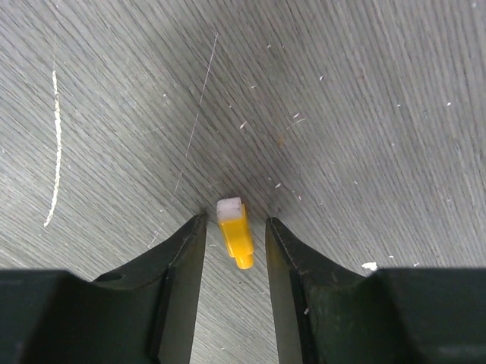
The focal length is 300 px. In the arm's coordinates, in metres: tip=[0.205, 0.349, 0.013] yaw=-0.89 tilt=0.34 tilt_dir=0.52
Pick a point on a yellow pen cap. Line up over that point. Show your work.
Yellow pen cap: pixel (234, 232)
Where the gripper would land: (234, 220)
Offset right in the image: about 0.000 m
Offset up in the image: about 0.001 m
Image right, in the arm's axes = (cos(yaw), sin(yaw)) = (cos(-0.89), sin(-0.89)) = (0.629, -0.777)
Image up, in the arm's axes = (-sin(yaw), cos(yaw)) = (0.777, 0.629)
Move = offset right * image right + offset up * image up = 0.000 * (0.629, -0.777) + 0.001 * (0.777, 0.629) = (0.001, 0.001) m
Target = tip + move = (0.205, 0.349) + (0.001, 0.001) = (0.206, 0.350) m
Distance to move = sqrt(0.001^2 + 0.001^2) = 0.001 m
Lined up already (within 0.02 m)? 0.001 < 0.02, so yes
